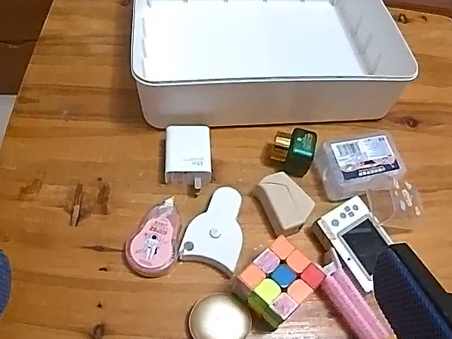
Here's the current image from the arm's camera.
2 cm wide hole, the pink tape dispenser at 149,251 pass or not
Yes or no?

no

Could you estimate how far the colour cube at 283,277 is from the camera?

12.9 in

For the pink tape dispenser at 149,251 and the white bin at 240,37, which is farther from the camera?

the white bin

